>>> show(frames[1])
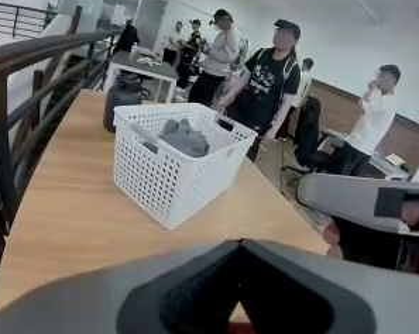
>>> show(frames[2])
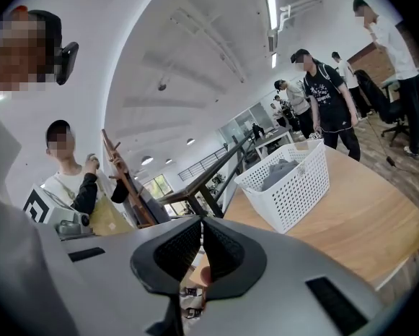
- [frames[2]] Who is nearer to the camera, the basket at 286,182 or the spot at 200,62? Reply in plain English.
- Closer: the basket at 286,182
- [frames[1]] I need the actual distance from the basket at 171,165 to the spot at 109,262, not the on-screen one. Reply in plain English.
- About 0.22 meters.
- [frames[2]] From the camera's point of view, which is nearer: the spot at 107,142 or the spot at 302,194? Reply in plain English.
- The spot at 302,194, by the look of it.
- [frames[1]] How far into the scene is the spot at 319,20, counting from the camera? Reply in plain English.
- The depth is 3.39 meters.
